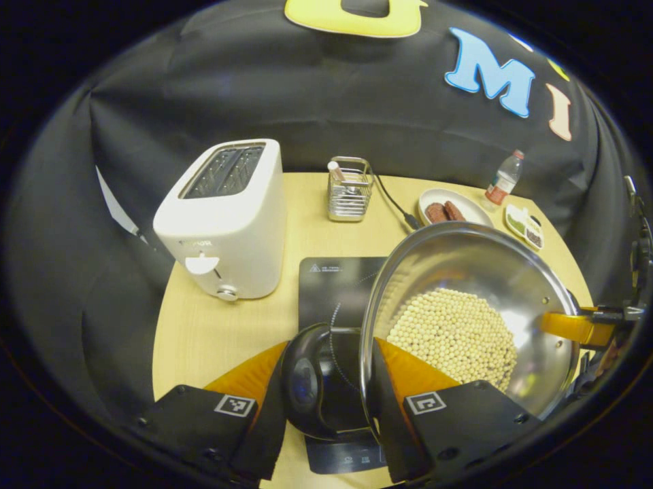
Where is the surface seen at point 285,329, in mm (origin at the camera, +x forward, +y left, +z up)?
(271, 56, -131)

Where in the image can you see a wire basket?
(349, 190)

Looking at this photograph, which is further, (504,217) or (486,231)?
(504,217)

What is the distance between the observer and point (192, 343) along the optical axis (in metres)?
0.24

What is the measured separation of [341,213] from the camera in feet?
1.33

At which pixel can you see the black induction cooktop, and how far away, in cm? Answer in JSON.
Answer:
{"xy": [333, 285], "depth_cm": 27.0}

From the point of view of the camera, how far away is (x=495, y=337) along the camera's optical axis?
0.17 meters

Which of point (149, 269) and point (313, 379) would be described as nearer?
point (313, 379)

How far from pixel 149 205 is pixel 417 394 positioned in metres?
0.72

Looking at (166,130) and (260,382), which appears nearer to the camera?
(260,382)

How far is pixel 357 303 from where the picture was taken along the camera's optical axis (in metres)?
0.26

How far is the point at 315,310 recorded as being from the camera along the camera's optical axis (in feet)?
0.81

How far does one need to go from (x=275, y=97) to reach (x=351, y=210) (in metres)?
0.31

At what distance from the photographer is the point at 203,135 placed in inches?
14.72

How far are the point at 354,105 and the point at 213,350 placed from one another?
559mm

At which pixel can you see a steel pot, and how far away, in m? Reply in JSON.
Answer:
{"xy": [471, 268], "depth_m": 0.204}

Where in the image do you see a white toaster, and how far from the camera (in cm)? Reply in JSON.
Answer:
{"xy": [225, 223], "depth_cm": 17.5}

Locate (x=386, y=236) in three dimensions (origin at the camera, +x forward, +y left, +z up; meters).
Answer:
(0.401, -0.113, 0.017)

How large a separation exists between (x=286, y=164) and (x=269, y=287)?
0.36 m

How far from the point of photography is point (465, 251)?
19.4cm

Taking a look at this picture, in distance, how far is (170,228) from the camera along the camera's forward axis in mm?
167
